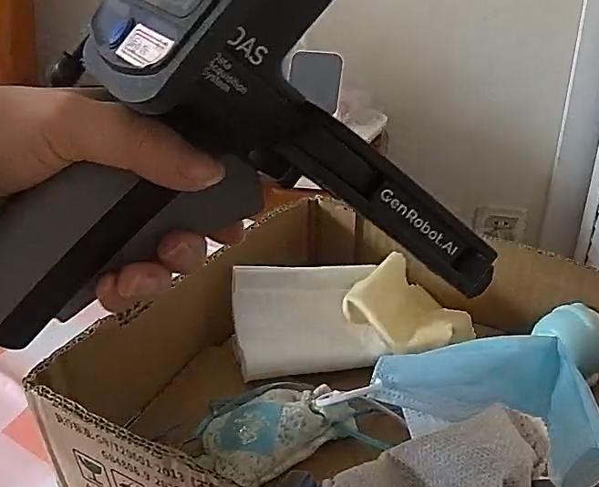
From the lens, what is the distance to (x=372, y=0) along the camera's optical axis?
0.976 m

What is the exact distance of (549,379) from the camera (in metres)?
0.320

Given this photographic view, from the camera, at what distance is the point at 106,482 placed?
280 mm

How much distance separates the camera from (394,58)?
1013 mm

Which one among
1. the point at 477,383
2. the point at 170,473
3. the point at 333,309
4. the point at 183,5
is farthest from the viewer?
the point at 333,309

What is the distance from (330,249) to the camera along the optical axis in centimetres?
47.3

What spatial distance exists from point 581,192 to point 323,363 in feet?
2.647

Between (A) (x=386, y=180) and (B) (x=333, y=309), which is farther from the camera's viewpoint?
(B) (x=333, y=309)

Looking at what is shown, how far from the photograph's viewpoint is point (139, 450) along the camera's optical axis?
249 millimetres

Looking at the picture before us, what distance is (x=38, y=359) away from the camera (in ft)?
1.402

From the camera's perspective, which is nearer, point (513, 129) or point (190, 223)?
point (190, 223)

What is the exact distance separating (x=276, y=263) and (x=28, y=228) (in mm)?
243

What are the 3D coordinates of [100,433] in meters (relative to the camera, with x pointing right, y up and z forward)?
(-0.083, -0.074, 0.262)

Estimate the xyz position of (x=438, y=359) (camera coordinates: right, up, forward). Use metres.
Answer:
(0.067, -0.057, 0.324)

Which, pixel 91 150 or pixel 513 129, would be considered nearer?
pixel 91 150

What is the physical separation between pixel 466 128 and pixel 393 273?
0.717m

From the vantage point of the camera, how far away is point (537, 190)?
3.521ft

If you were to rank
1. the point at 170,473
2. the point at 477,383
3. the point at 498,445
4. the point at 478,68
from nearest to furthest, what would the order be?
the point at 498,445, the point at 170,473, the point at 477,383, the point at 478,68

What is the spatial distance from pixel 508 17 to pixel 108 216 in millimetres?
887

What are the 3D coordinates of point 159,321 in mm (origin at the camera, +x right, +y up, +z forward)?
(-76, -40, 360)

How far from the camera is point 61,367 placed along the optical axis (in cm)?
30.3

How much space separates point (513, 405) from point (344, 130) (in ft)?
0.603

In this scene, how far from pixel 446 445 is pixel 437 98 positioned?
0.956 metres
